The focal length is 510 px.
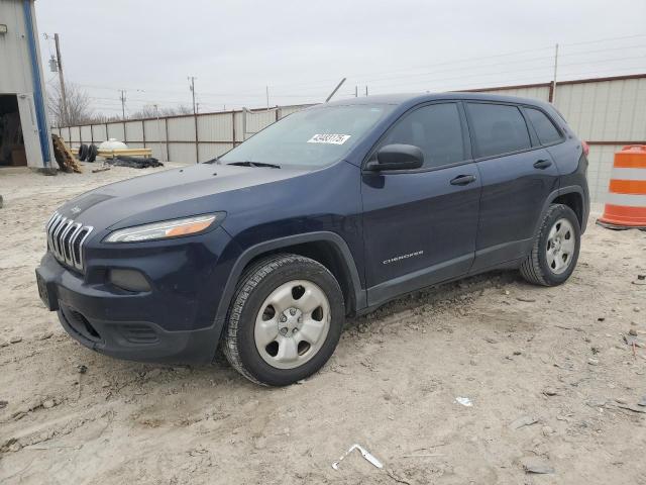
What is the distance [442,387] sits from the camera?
296 cm

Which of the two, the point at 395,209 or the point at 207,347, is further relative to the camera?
the point at 395,209

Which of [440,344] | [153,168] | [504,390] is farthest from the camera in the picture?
[153,168]

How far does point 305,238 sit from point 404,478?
1.31 metres

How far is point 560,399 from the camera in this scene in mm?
2824

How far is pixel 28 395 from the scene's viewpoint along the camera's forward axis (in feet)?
9.56

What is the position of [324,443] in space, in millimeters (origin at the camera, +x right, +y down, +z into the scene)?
(7, 974, 2467)

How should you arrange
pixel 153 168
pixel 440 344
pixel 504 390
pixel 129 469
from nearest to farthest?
pixel 129 469
pixel 504 390
pixel 440 344
pixel 153 168

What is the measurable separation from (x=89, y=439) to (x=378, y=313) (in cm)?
224

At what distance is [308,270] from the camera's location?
2.86 meters

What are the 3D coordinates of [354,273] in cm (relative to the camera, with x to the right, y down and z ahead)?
(19, 19, 310)

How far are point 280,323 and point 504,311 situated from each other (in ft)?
7.04

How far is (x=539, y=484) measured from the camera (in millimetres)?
2170

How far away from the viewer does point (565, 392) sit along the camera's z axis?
2.89m

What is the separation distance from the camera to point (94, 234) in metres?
2.58

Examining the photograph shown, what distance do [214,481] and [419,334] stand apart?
1.91 m

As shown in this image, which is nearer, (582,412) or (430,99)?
(582,412)

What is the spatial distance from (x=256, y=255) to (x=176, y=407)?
0.96 metres

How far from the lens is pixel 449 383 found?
3008 mm

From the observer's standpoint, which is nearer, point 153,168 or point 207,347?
point 207,347

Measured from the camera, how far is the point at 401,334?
367 centimetres

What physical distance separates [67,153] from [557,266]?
18.2m

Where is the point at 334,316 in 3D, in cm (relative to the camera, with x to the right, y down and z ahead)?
(7, 44, 302)
